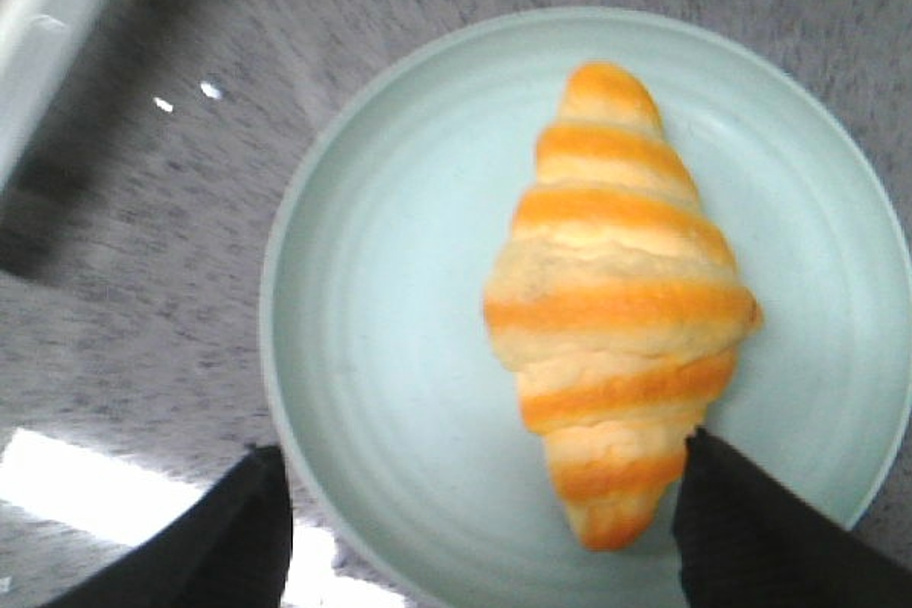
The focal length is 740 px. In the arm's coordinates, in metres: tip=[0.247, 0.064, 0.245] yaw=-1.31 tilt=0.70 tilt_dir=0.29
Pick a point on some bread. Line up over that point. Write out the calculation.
Bread: at (621, 310)
Going straight down, the gripper lands at: (508, 525)
Offset right in the image ≈ 0.035 m
Offset up in the image ≈ 0.056 m
Image right, in the arm's axes = (cos(yaw), sin(yaw)) = (cos(-1.31), sin(-1.31)) = (0.258, -0.966)
Image up, in the arm's axes = (-sin(yaw), cos(yaw)) = (0.966, 0.258)
Move = offset right * image right + offset up * image up = 0.035 * (0.258, -0.966) + 0.056 * (0.966, 0.258) = (0.063, -0.019) m
New position = tip + move = (0.247, 0.064) + (0.063, -0.019) = (0.310, 0.045) m
Distance to move = sqrt(0.063^2 + (-0.019)^2) = 0.066 m
Lined up before moving (within 0.02 m)? 0.066 >= 0.02, so no
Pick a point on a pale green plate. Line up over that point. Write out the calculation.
Pale green plate: at (391, 393)
Going straight down, the gripper lands at: (508, 525)
Offset right in the image ≈ -0.038 m
Offset up in the image ≈ 0.041 m
Image right, in the arm's axes = (cos(yaw), sin(yaw)) = (cos(-1.31), sin(-1.31)) = (0.258, -0.966)
Image up, in the arm's axes = (-sin(yaw), cos(yaw)) = (0.966, 0.258)
Move = offset right * image right + offset up * image up = -0.038 * (0.258, -0.966) + 0.041 * (0.966, 0.258) = (0.030, 0.047) m
New position = tip + move = (0.247, 0.064) + (0.030, 0.047) = (0.277, 0.111) m
Distance to move = sqrt(0.030^2 + 0.047^2) = 0.056 m
Lined up before moving (within 0.02 m)? 0.056 >= 0.02, so no
